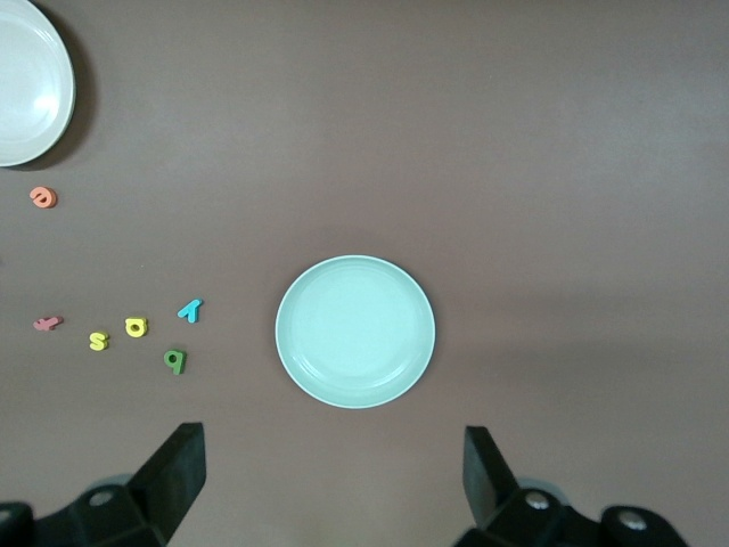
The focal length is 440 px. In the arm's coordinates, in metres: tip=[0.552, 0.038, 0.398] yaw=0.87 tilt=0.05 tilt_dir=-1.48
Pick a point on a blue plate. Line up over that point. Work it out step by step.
Blue plate: at (355, 324)
Spot straight below the gripper: (365, 276)
Gap right in the image ≈ -0.014 m
Gap up in the image ≈ -0.062 m
Image right, in the arm's axes = (cos(yaw), sin(yaw)) = (cos(0.87), sin(0.87)) = (0.645, 0.764)
Image up, in the arm's axes = (-sin(yaw), cos(yaw)) = (-0.764, 0.645)
Move = gap right × image right + gap up × image up = -0.014 × (0.645, 0.764) + (-0.062) × (-0.764, 0.645) = (0.038, -0.051) m
New position = tip + move = (0.552, 0.038) + (0.038, -0.051) = (0.590, -0.013) m
Length of the move = √(0.038² + (-0.051)²) = 0.064 m
Lined up to begin with (within 0.02 m)? 0.064 ≥ 0.02, so no
